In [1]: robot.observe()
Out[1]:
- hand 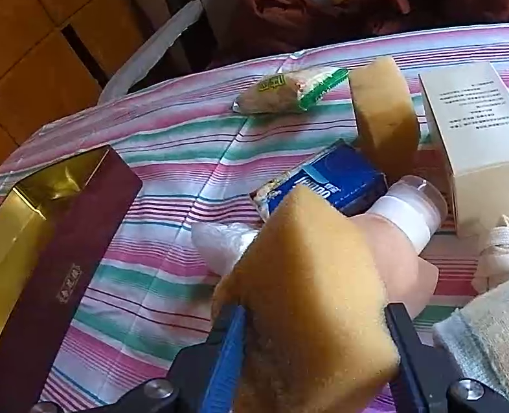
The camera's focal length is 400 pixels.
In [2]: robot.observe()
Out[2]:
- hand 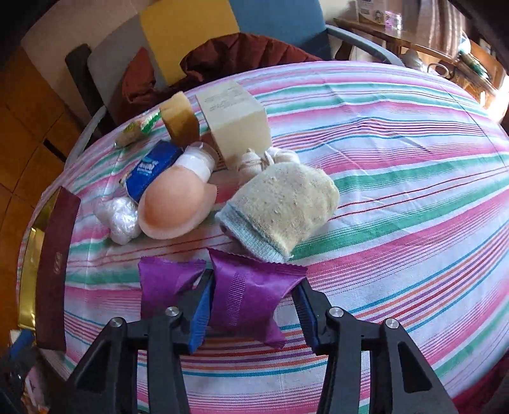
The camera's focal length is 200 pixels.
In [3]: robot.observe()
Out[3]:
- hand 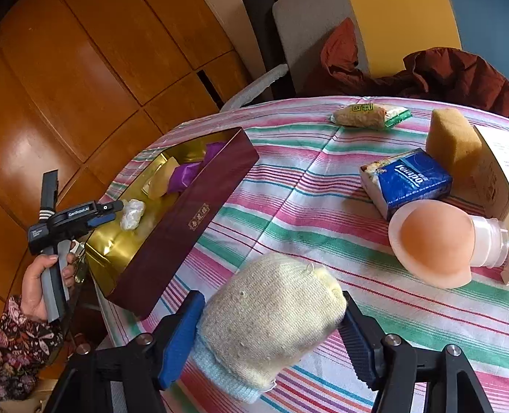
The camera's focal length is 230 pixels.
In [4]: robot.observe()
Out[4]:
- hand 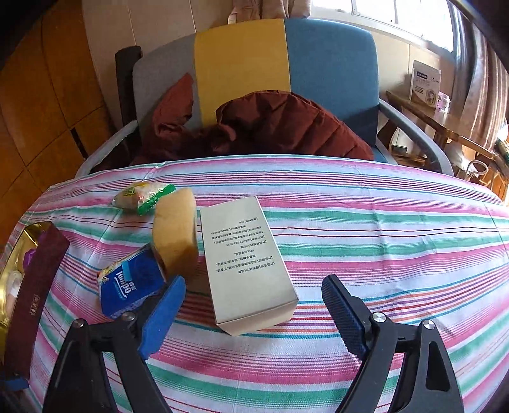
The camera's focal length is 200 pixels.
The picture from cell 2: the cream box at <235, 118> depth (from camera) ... 14 centimetres
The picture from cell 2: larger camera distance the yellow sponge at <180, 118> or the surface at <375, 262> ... the yellow sponge at <180, 118>
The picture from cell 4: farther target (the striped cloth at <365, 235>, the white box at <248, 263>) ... the striped cloth
